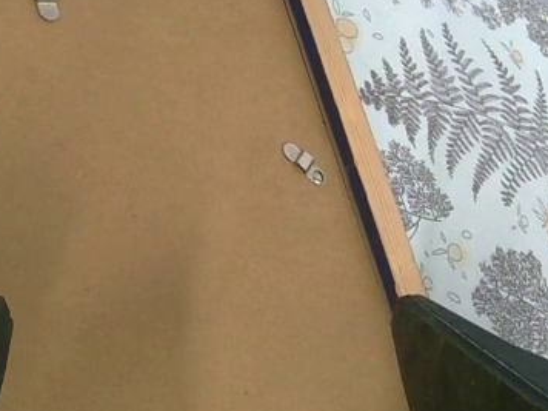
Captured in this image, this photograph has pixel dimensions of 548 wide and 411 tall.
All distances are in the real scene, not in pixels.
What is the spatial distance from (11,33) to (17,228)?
0.244ft

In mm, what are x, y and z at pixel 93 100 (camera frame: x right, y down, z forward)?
(-67, -39, 242)

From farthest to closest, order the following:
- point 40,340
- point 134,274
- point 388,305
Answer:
1. point 388,305
2. point 134,274
3. point 40,340

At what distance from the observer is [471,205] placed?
0.343m

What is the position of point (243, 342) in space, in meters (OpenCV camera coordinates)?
(-0.012, 0.051, 0.247)

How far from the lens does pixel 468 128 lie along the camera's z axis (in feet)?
1.177

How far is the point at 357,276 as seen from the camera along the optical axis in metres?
0.284

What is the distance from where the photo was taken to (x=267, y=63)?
29.1 cm

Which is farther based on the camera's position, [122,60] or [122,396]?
[122,60]

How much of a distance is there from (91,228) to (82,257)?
0.036 feet

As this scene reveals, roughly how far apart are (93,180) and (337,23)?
0.527ft

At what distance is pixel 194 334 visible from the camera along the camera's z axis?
0.774 feet

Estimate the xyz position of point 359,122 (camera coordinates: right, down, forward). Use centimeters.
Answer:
(3.8, -3.7, 30.4)

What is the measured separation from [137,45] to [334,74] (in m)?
0.093

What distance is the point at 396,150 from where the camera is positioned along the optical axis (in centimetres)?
32.7

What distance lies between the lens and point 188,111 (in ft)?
0.860

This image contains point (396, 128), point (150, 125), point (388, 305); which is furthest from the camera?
point (396, 128)

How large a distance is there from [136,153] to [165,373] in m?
0.081

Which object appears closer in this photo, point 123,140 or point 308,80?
point 123,140

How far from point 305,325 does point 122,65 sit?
0.125m

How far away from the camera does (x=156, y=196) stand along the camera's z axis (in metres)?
0.243

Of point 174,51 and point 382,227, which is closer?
point 174,51

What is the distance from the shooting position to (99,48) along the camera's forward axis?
250 mm
